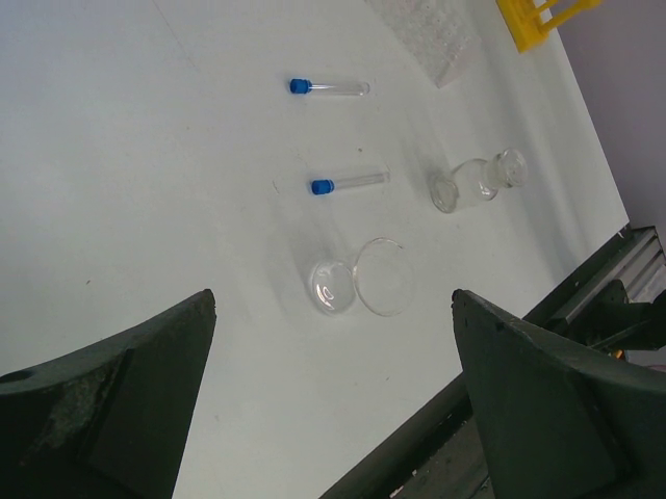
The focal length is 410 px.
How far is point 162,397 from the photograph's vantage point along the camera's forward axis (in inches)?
4.15

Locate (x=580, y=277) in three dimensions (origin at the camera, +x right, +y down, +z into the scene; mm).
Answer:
(357, 36, 592)

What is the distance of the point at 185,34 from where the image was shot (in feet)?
1.052

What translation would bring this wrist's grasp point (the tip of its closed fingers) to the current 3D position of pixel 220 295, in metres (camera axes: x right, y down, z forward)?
(-0.084, 0.014, 0.149)

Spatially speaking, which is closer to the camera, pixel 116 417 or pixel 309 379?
pixel 116 417

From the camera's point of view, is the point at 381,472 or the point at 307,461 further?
the point at 381,472

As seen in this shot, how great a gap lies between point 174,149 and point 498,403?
0.278m

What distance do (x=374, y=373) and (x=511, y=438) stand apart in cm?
26.8

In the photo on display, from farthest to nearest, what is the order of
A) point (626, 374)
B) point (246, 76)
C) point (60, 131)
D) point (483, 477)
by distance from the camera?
point (483, 477), point (246, 76), point (60, 131), point (626, 374)

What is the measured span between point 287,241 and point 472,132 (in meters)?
0.301

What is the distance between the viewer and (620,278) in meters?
0.640

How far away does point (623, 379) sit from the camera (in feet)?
0.216

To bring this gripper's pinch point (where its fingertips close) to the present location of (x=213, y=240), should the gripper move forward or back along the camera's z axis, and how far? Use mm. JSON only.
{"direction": "forward", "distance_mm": 154}

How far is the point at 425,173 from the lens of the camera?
442 mm

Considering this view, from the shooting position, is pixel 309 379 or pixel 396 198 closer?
pixel 309 379

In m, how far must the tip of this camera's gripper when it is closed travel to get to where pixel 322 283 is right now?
0.198

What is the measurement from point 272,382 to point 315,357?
0.042 meters

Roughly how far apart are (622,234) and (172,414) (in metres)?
0.813

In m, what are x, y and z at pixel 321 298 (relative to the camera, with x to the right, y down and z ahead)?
(-0.013, 0.039, 0.344)

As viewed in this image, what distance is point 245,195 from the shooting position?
1.061ft

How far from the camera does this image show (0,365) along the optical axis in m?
0.225

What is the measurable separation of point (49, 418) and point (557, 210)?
0.637 metres

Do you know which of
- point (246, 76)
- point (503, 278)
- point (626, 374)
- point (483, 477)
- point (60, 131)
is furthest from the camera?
point (503, 278)

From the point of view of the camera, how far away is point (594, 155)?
0.677m

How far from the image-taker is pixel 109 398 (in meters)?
0.081

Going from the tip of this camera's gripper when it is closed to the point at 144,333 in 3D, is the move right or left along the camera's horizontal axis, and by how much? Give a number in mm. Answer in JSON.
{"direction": "left", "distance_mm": 47}

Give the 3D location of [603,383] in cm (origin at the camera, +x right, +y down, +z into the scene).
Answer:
(4.3, 2.1, 6.5)
